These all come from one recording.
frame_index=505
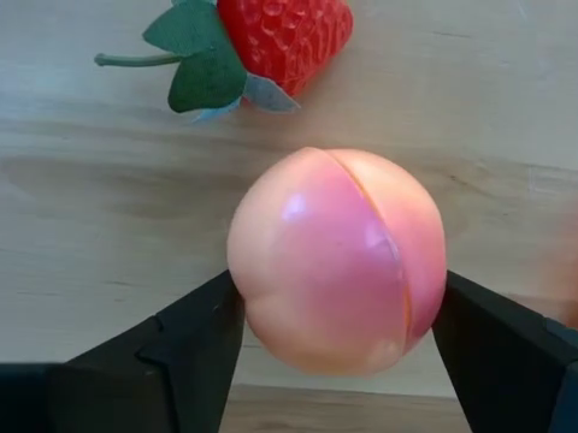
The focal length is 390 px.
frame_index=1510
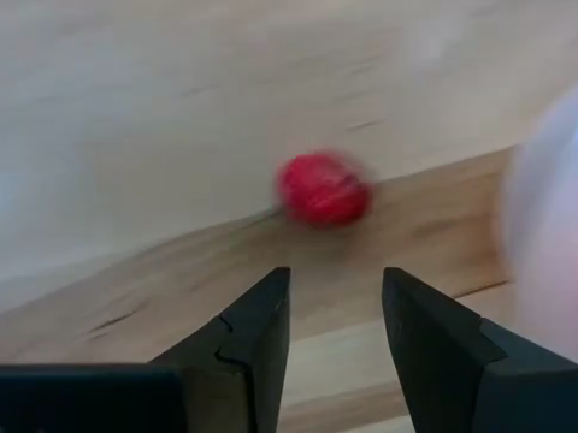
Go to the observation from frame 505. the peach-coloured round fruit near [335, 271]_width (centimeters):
4.9
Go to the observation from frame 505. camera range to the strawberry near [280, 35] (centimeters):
7.3
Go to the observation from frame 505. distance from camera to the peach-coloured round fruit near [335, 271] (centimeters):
8.0
